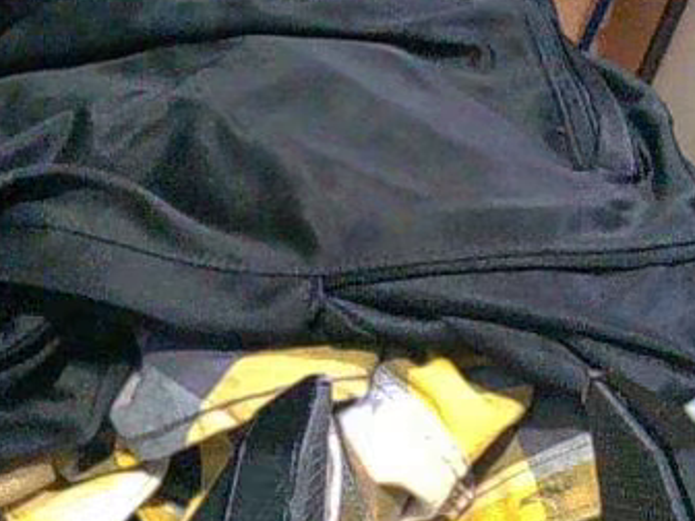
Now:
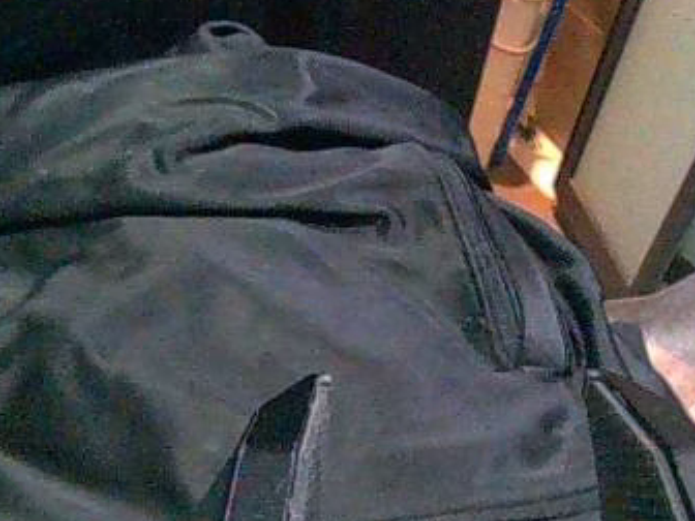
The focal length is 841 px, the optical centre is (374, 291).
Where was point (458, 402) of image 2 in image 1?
[541, 181]
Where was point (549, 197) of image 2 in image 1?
hidden
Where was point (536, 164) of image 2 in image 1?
hidden
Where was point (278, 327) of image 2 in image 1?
[386, 118]
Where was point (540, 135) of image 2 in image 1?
hidden
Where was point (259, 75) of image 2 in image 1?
out of view
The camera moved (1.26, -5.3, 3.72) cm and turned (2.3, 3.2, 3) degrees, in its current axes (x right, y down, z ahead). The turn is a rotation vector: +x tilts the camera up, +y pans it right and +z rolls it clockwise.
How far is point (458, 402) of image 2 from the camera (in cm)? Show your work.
Match in image 1: (541, 181)
Lens distortion: small
Without the rotation = (541, 181) rotated by (-2.3, -3.2, -3) degrees = (487, 209)
Disparity in y = 209 - 402 = -193 px
Pixels from centre = 209 - 291 = -82 px
Depth = (focal length · move down - pixels from centre · move ahead) / disparity = (841 · (-5.3) - (-82) · 3.72) / (-193) = (-4457.3 - (-305.04)) / (-193) = -4152.26 / (-193) = 21.5 cm
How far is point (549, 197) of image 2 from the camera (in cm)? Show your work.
Match in image 1: hidden, so can't triangulate
Estimated depth ≈ 123.1 cm
